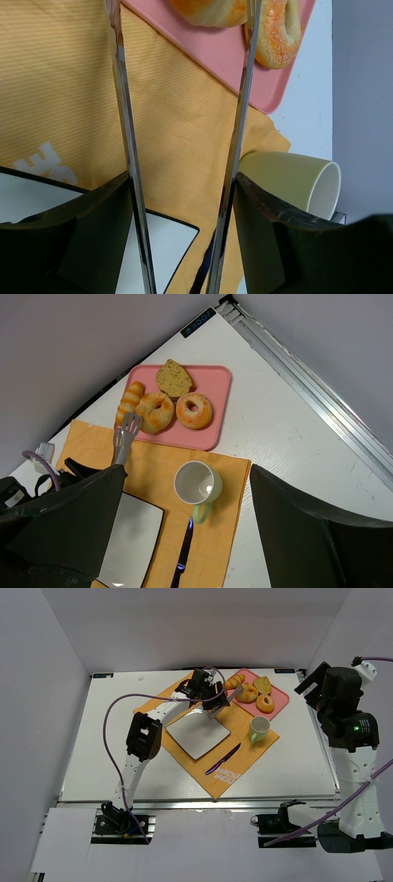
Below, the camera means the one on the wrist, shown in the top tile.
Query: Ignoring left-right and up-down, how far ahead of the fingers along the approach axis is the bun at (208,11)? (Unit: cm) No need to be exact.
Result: 12
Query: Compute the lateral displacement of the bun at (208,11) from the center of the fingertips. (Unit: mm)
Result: 18 right
